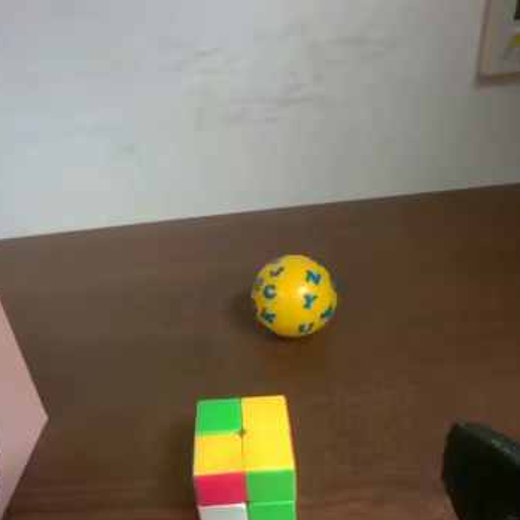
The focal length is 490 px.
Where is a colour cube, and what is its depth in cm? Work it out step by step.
Location: (245, 459)
Opposite edges: (194, 467), (294, 461)
Size in the image = √((294 − 194)² + (467 − 461)²) = 100 px
Physical size ≈ 4.8 cm
Depth = focal length × physical size ÷ size in the image = 490 × 4.8 ÷ 100 = 23.5 cm
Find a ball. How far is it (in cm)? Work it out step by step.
Location: (294, 295)
Opposite edges: (254, 309), (334, 282)
Size in the image = √((334 − 254)² + (309 − 282)²) = 84 px
Physical size ≈ 6.4 cm
Depth = focal length × physical size ÷ size in the image = 490 × 6.4 ÷ 84 = 37.3 cm
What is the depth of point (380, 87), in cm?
56.2
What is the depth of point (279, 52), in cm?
53.8
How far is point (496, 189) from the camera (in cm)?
61.9
